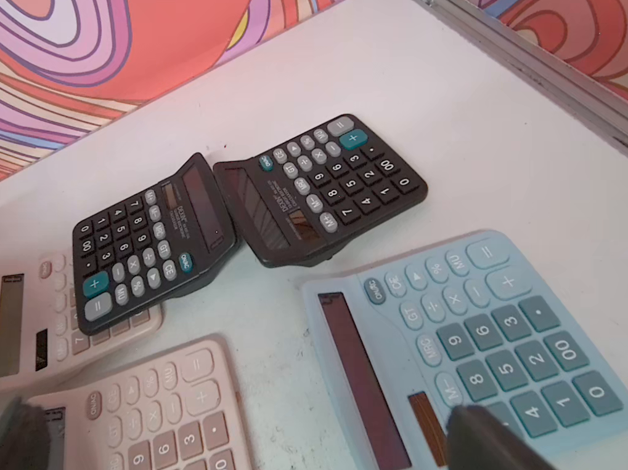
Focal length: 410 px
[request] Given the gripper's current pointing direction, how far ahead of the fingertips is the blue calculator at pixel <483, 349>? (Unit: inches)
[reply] About 4.6 inches.
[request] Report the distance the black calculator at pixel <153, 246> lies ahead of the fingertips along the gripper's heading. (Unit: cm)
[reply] Around 24.6 centimetres forward.
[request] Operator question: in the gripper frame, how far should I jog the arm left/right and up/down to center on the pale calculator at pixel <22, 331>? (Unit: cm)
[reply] In the tool frame, pointing the fingers straight at the pale calculator at pixel <22, 331> calls for a shift of 20.6 centimetres to the left and 17.6 centimetres down.
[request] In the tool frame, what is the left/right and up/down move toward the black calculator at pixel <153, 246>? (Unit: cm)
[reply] You'd move 9.2 centimetres to the left and 11.6 centimetres down.
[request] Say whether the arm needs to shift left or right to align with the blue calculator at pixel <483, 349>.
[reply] Right, as far as I can tell.
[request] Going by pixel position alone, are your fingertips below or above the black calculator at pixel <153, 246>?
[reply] In the picture, the fingertips are below the black calculator at pixel <153, 246>.
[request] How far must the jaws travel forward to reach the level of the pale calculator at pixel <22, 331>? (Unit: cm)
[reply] 21.1 centimetres or so.
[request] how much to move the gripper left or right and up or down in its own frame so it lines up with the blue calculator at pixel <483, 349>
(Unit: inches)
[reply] The alignment correction needed for the blue calculator at pixel <483, 349> in the gripper frame is 5.2 inches to the right and 3.7 inches down.
